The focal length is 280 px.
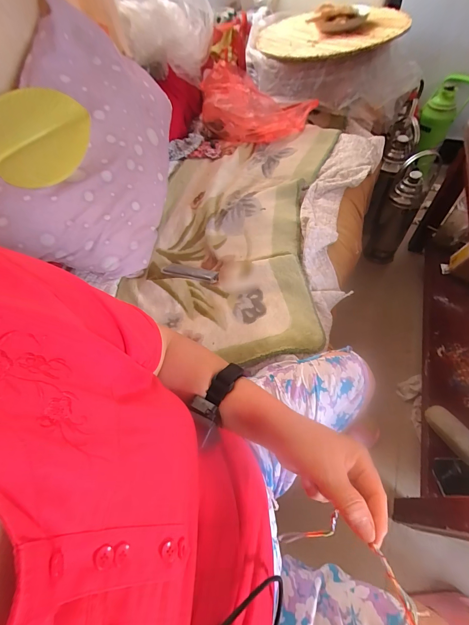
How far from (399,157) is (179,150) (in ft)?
2.69

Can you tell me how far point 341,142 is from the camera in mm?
885

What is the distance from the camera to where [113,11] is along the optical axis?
0.88 m

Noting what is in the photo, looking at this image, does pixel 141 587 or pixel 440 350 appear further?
pixel 440 350

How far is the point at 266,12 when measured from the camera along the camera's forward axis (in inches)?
46.39

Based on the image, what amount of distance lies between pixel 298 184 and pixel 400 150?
1.890ft

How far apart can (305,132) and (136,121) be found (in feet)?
1.74

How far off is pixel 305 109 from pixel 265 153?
0.18 meters

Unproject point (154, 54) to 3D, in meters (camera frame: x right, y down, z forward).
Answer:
(-0.245, -0.798, 0.906)

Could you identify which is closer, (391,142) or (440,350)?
(440,350)

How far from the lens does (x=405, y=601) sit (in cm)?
19.2

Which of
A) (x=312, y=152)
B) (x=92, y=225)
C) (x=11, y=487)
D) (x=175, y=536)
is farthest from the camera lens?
(x=312, y=152)

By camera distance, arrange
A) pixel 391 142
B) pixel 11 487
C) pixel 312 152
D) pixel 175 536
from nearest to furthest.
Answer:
pixel 11 487
pixel 175 536
pixel 312 152
pixel 391 142

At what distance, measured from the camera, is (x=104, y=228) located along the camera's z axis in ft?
2.21

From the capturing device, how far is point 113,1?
859mm

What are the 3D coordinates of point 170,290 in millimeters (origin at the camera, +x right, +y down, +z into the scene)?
(-152, -51, 685)

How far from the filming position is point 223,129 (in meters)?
0.96

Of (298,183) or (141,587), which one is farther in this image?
(298,183)

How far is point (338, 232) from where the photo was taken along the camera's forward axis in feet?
2.39

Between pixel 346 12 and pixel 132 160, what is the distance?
2.958 ft

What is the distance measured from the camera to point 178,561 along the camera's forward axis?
8.57 inches

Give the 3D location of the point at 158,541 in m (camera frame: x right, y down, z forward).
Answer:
(-0.059, 0.180, 0.214)

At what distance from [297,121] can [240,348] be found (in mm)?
810
